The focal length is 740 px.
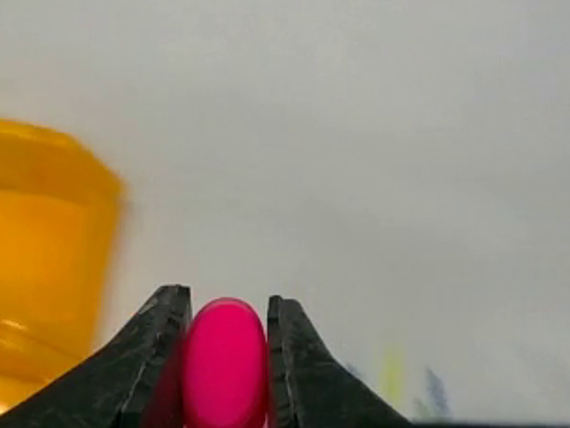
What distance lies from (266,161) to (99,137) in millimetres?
124

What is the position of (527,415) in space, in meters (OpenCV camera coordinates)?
(0.182, 0.152, 0.554)

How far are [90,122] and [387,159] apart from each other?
0.23 m

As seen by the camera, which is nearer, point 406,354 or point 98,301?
point 98,301

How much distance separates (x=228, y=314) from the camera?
0.404 feet

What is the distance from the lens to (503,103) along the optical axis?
2.178ft

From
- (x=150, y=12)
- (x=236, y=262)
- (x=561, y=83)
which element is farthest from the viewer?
(x=561, y=83)

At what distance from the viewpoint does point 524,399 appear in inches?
21.95

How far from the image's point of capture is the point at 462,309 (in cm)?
56.8

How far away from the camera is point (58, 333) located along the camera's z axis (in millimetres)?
406

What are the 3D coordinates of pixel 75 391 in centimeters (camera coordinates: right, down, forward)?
(-2.5, 2.2, 8.8)

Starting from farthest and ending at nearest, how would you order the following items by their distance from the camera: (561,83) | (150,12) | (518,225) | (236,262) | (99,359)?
(561,83) > (518,225) > (150,12) > (236,262) > (99,359)

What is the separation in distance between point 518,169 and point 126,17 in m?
0.35

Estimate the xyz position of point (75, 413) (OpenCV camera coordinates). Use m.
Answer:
(-0.024, 0.023, 0.084)

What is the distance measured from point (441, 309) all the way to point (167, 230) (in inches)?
8.53

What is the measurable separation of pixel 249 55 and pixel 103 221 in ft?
0.67

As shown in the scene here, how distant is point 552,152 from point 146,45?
1.198ft

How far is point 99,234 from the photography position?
456 millimetres

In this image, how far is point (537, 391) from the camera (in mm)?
564

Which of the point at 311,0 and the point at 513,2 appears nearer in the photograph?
the point at 311,0

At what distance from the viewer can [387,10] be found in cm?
65.8

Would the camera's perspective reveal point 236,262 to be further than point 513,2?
No

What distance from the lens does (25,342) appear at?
381 mm
